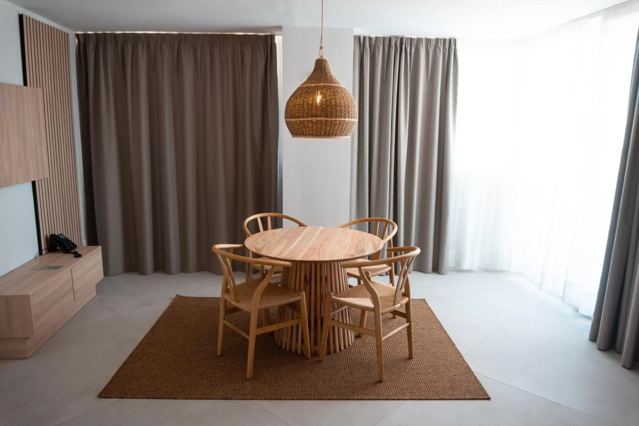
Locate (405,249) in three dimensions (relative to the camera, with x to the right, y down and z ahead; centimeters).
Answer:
(65, 28, 346)

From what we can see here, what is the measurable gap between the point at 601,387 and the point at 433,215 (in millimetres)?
2373

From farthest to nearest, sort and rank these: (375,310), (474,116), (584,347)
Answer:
(474,116), (584,347), (375,310)

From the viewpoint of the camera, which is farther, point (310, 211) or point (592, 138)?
point (310, 211)

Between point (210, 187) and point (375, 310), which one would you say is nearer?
point (375, 310)

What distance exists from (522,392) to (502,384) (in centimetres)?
12

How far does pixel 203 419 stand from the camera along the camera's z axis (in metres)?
2.49

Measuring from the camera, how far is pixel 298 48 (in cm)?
429

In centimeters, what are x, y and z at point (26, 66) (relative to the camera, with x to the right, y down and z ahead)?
(-242, -121, 376)

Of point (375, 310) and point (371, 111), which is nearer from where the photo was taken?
point (375, 310)

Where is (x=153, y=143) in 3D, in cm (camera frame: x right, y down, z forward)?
(-173, -72, 475)

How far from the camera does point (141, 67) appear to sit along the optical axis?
454cm

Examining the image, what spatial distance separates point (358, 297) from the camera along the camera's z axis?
9.98 feet

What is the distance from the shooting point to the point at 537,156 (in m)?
4.61

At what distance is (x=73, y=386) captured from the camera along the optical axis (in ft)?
9.11

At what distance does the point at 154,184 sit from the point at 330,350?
2.73 metres

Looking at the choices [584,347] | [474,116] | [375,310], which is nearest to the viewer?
[375,310]

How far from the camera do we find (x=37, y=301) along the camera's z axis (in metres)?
3.15

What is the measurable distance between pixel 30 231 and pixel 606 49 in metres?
4.92

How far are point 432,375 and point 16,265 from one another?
325 centimetres

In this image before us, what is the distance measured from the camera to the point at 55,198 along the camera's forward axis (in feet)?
13.8

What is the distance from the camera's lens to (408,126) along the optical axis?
4777 millimetres

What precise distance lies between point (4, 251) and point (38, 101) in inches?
50.0
